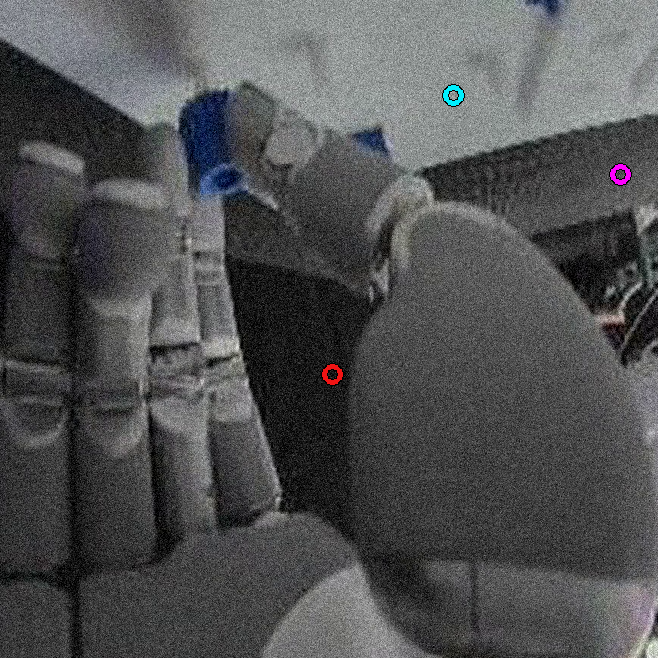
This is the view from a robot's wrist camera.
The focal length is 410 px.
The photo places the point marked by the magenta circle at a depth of 13.7 in.
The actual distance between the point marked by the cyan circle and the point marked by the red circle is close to 54.0 in.
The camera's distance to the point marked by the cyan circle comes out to 6.8 in.
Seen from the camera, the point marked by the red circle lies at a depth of 60.0 in.
